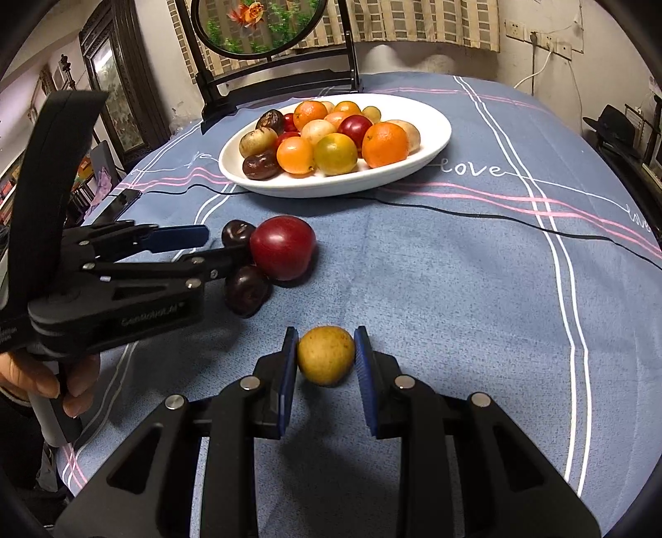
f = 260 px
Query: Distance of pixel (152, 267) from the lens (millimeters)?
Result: 96
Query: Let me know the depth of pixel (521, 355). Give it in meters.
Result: 0.103
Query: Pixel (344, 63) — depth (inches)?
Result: 32.9
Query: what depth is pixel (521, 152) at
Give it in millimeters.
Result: 202
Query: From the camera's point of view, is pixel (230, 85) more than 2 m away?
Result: nope
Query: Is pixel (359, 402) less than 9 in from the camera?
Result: yep
